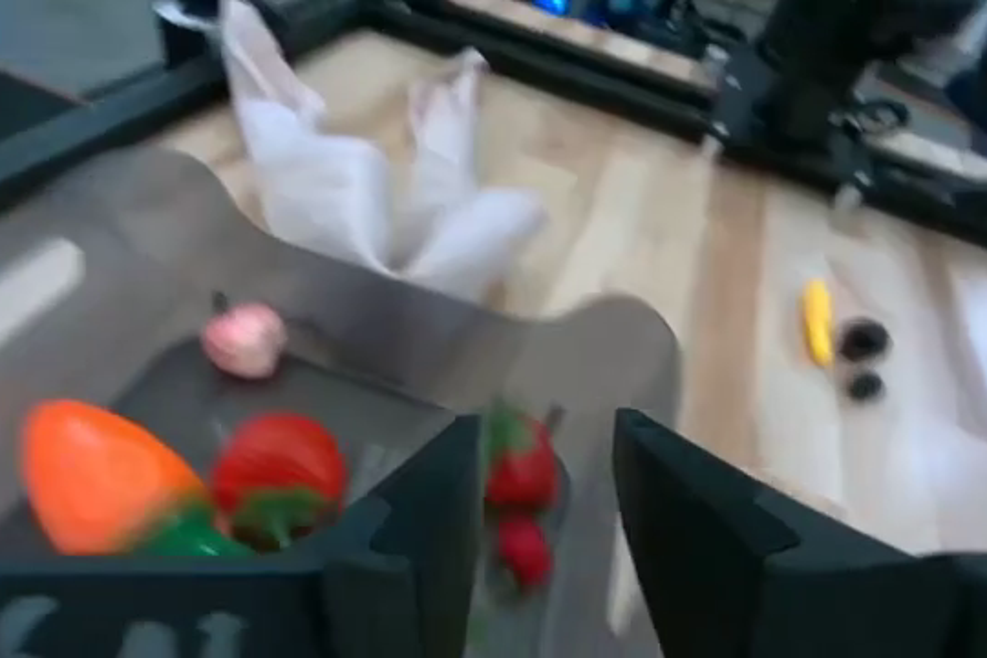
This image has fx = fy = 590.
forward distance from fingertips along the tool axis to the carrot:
4.3 centimeters
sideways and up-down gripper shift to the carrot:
11.8 centimeters left, 3.9 centimeters down
